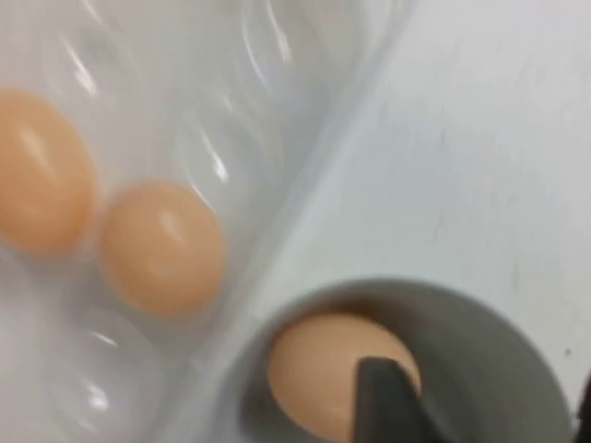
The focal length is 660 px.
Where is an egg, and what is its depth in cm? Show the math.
Pixel: (317, 354)
Endpoints: (283, 409), (389, 333)
Apparent span = √((389 - 283)² + (409 - 333)²) = 130 px
Actual span ≈ 4.8 cm
Distance = focal length · actual span / apparent span = 660 · 4.8 / 130 = 24.4 cm
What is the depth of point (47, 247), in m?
0.229
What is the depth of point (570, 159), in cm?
25.6
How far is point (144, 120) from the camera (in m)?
0.261
